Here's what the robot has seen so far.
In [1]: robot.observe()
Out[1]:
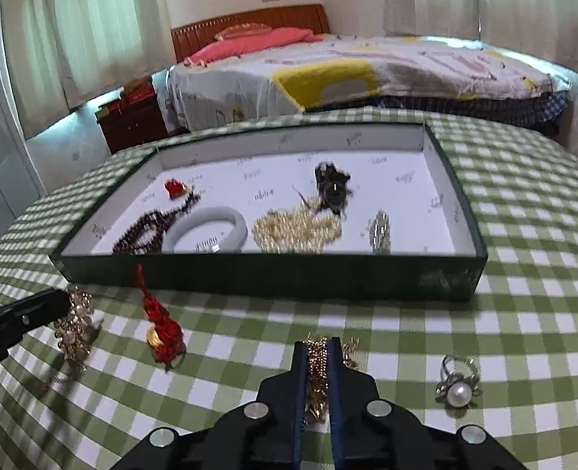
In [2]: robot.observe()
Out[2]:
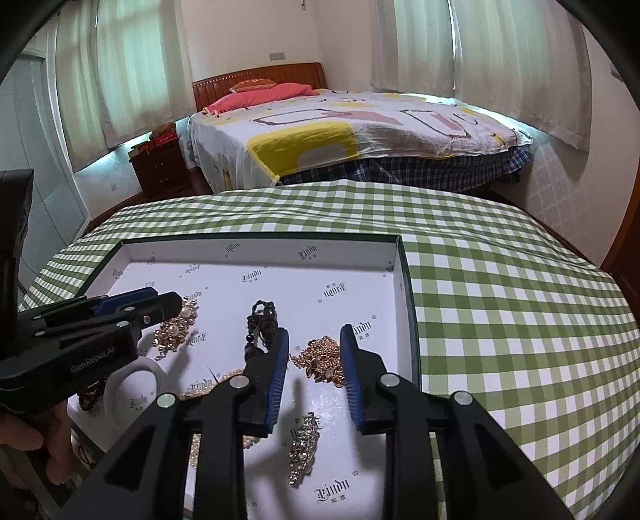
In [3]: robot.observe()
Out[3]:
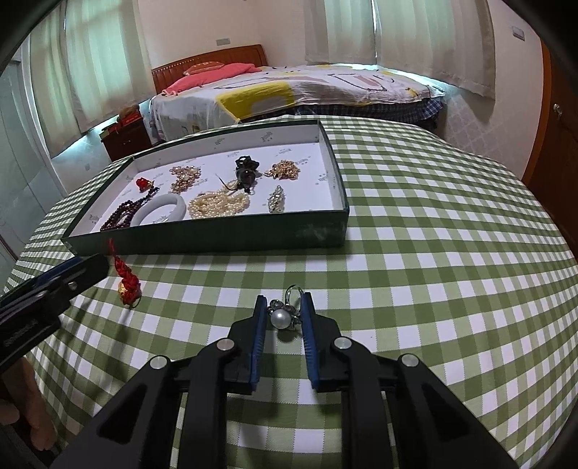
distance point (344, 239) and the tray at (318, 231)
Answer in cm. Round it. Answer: approx. 2 centimetres
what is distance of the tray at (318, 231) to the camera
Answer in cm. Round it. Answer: approx. 15 centimetres
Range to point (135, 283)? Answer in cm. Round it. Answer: approx. 15 centimetres
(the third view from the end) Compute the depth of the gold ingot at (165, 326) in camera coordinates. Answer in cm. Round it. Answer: approx. 16 centimetres
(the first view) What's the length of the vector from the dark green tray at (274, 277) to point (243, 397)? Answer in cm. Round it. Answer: approx. 7 centimetres
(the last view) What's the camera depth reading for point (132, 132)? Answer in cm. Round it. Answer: approx. 151 centimetres
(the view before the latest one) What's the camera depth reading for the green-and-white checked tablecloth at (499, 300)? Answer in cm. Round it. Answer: approx. 17 centimetres
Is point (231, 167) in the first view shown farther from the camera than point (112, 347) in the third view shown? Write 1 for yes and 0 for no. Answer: 1
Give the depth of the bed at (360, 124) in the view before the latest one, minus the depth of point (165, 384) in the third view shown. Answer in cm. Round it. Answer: 39 centimetres
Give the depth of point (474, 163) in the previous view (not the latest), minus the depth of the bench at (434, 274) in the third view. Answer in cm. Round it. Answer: 53 centimetres
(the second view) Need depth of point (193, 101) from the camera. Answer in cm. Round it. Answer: approx. 159 centimetres
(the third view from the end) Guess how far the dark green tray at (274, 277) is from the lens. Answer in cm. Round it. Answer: approx. 16 centimetres
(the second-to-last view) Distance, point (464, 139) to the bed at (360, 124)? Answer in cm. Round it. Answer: approx. 46 centimetres
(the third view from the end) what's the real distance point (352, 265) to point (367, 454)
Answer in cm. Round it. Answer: approx. 10 centimetres
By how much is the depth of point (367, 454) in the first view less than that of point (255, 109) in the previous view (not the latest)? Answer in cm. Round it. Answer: 116 centimetres
